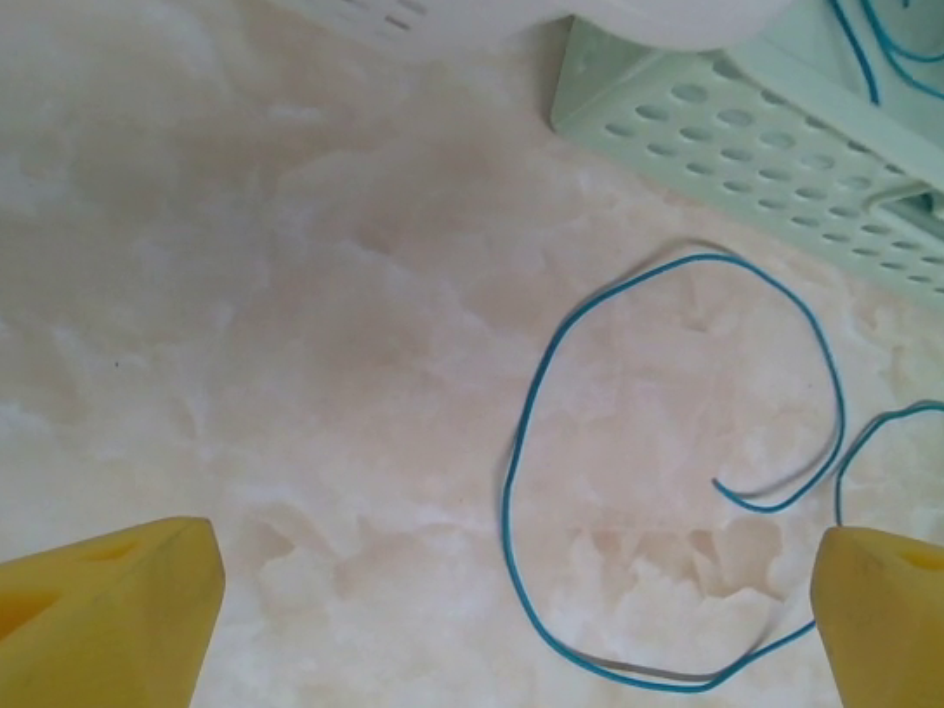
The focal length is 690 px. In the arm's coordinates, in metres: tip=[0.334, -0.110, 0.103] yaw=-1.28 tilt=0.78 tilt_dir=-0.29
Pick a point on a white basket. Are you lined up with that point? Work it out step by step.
White basket: at (937, 198)
Going straight down, the gripper lands at: (350, 497)
Error right in the image ≈ 0.121 m
Error up in the image ≈ 0.073 m
Image right, in the arm's axes = (cos(yaw), sin(yaw)) = (cos(-1.28), sin(-1.28)) = (0.287, -0.958)
Image up, in the arm's axes = (-sin(yaw), cos(yaw)) = (0.958, 0.287)
Move = error right × image right + error up × image up = 0.121 × (0.287, -0.958) + 0.073 × (0.958, 0.287) = (0.105, -0.095) m
New position = tip + move = (0.334, -0.110) + (0.105, -0.095) = (0.439, -0.205) m
Distance to move = √(0.105² + (-0.095)²) = 0.142 m
Lined up (within 0.02 m)? 0.142 ≥ 0.02, so no
